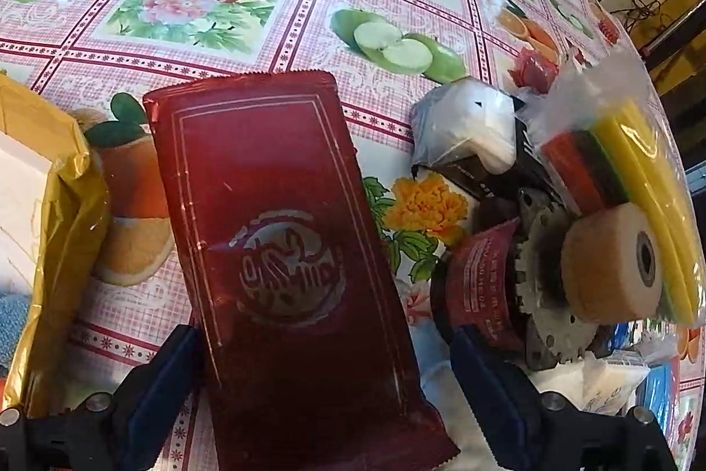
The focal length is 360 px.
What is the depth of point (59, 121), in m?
0.084
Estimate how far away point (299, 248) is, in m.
0.116
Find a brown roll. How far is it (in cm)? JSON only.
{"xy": [609, 271], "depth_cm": 6.7}
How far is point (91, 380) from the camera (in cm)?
10.2
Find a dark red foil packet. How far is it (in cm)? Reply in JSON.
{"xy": [322, 414], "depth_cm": 10.4}
